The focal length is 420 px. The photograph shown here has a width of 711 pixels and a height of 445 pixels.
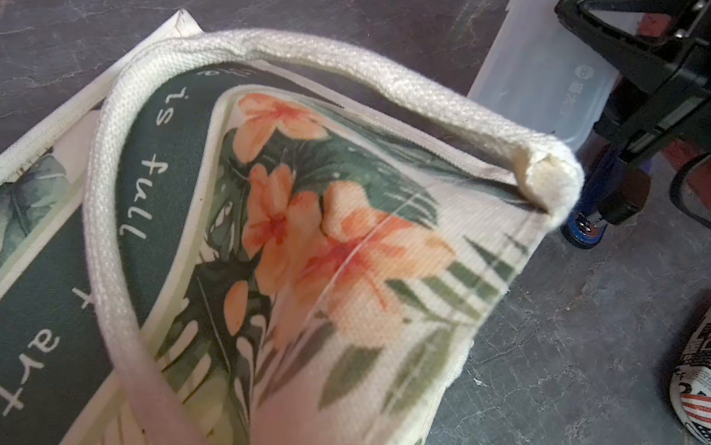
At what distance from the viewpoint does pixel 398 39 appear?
0.558 m

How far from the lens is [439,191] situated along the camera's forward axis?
11.9 centimetres

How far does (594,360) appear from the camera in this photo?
433 millimetres

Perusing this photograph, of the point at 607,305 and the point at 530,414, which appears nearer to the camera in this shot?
the point at 530,414

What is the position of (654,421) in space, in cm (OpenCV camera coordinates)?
(25.4, 16.6, 42.5)

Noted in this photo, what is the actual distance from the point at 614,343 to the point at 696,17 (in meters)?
0.271

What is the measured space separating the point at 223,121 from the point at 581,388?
0.394 meters

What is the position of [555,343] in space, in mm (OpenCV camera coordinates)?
(175, 105, 428)

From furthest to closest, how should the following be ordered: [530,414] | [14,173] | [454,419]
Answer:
[530,414]
[454,419]
[14,173]

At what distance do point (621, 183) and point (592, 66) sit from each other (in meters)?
0.183

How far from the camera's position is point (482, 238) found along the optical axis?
0.364 feet

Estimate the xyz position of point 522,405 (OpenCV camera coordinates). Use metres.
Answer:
(0.135, 0.146, 0.385)

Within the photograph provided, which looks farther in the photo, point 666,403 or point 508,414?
point 666,403

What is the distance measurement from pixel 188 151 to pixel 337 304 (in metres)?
0.105

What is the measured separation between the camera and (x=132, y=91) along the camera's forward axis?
0.180 metres

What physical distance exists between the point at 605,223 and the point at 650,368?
136mm

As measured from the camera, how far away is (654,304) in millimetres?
493

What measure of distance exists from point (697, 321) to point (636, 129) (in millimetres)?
286

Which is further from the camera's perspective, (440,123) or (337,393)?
(440,123)

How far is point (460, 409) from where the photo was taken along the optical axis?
36.2cm

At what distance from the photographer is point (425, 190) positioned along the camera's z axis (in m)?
0.117

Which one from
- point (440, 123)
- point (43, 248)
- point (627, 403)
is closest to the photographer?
point (440, 123)

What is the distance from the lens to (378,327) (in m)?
0.085
